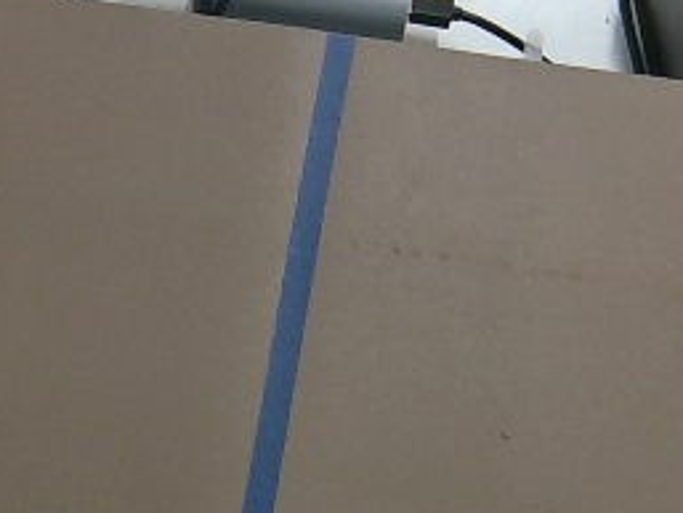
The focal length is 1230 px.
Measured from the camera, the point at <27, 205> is 0.425m away.
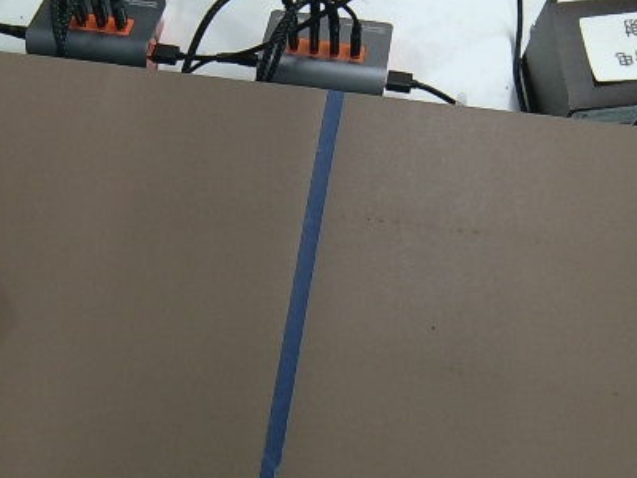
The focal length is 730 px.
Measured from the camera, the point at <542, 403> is 0.394m away.
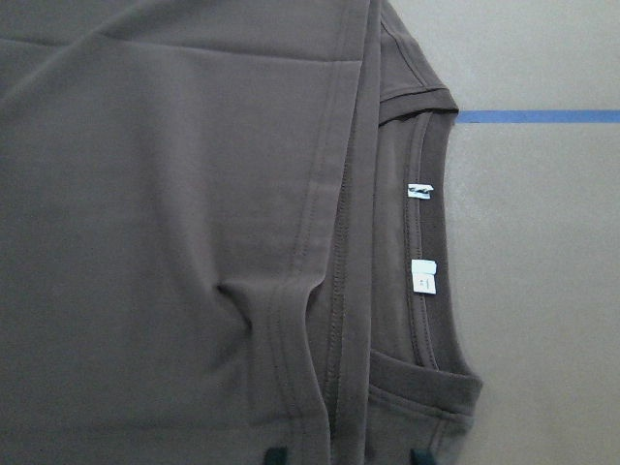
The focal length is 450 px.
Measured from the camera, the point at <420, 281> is 0.245m away.
